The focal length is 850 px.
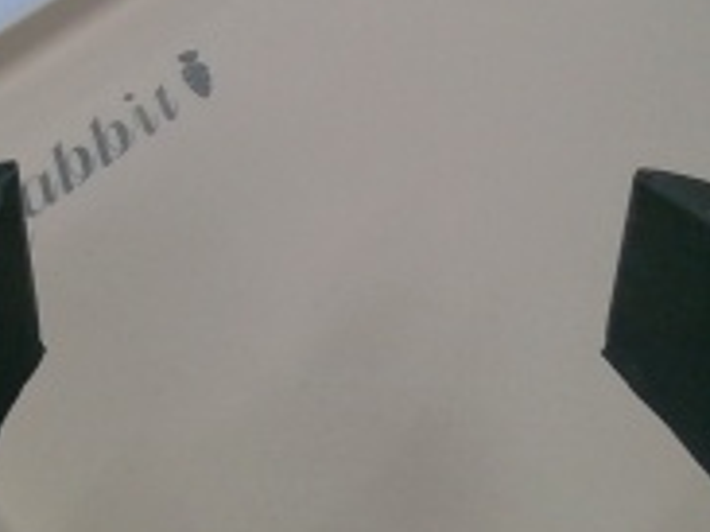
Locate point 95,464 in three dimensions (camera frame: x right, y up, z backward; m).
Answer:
(-0.059, -0.045, -0.187)

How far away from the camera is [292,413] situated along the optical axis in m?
0.195

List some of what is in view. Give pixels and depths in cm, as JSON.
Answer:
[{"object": "bare tray", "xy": [417, 126], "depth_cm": 24.3}]

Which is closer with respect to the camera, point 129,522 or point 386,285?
point 129,522

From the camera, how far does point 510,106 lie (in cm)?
24.7

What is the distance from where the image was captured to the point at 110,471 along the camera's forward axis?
18.6cm

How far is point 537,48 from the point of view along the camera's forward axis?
260mm

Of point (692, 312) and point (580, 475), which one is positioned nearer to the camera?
point (692, 312)

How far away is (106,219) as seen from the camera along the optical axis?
222mm

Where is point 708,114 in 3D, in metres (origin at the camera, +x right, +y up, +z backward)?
(0.099, 0.043, -0.248)

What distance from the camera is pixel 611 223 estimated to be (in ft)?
0.745

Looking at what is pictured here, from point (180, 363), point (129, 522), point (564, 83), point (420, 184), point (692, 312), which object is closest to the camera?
point (692, 312)

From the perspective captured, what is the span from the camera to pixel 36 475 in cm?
18.5

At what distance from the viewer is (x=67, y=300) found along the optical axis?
20.8cm

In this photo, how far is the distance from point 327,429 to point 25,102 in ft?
0.443

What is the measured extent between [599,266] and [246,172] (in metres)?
0.096

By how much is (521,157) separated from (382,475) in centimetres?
9.9

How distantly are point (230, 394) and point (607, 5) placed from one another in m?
0.172
